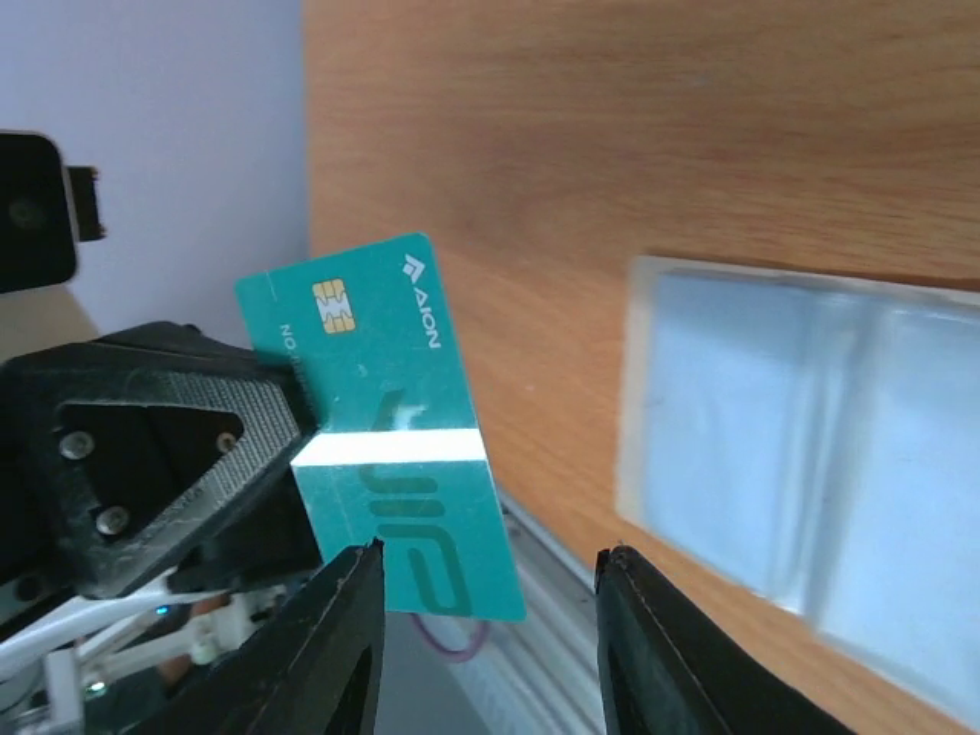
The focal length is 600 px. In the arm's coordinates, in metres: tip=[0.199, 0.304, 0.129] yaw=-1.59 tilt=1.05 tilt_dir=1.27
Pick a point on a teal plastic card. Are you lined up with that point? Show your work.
Teal plastic card: pixel (395, 470)
Where the gripper would land if lowered vertically: (878, 449)
Error right in the image ≈ -0.043 m
Error up in the image ≈ 0.002 m
Image right, in the arm's axes = (cos(yaw), sin(yaw)) = (cos(-1.59), sin(-1.59)) = (-0.019, -1.000)
Image up, in the arm's axes = (-sin(yaw), cos(yaw)) = (1.000, -0.019)
Move = error right × image right + error up × image up = -0.043 × (-0.019, -1.000) + 0.002 × (1.000, -0.019) = (0.003, 0.043) m
Goal = tip + move = (0.199, 0.304) + (0.003, 0.043) = (0.202, 0.347) m
Distance to move = √(0.003² + 0.043²) = 0.043 m
Lined up (within 0.02 m)? 0.043 ≥ 0.02, so no
